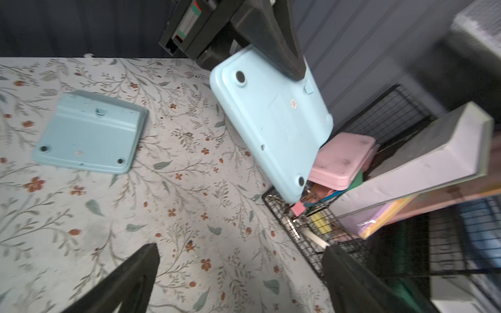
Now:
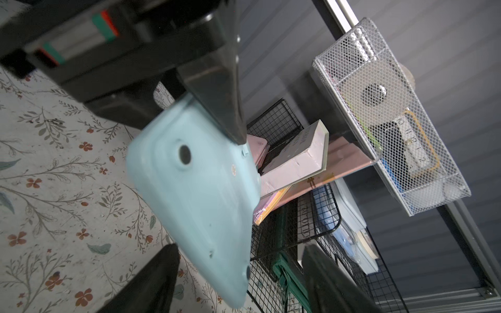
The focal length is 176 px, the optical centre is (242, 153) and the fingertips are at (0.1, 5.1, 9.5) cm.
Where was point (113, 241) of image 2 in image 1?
[223, 226]
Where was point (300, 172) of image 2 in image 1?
[432, 177]
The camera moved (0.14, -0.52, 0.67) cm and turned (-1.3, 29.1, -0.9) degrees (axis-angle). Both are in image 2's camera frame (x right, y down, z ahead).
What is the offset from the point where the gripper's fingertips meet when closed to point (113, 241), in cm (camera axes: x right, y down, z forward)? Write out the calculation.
In image 1: (223, 226)
Lens distortion: small
Without the rotation = (223, 226) rotated by (1.3, -29.1, 0.9) degrees = (117, 235)
Shift in y = 235 - 241 = -6 px, too small to triangulate
Depth ≈ 25.1 cm
Right of the camera ≈ -18.5 cm
Down from the camera ≈ 11.9 cm
From the fingertips = (right, down, depth) - fingertips = (-18.5, 11.9, 25.1) - (0.1, 5.1, 9.5) = (-18.6, 6.8, 15.6) cm
Would the fingertips close on that exact spot? no
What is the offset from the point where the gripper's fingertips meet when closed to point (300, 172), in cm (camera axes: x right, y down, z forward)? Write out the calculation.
In image 1: (432, 177)
Lens distortion: small
Without the rotation = (432, 177) rotated by (1.3, -29.1, 0.9) degrees = (299, 168)
Shift in y = 168 - 172 = -4 px, too small to triangulate
Depth ≈ 31.1 cm
Right of the camera ≈ 10.2 cm
Down from the camera ≈ 3.2 cm
From the fingertips = (right, down, depth) - fingertips = (10.2, 3.2, 31.1) - (0.1, 5.1, 9.5) = (10.1, -1.9, 21.6) cm
Would the fingertips close on that exact spot? no
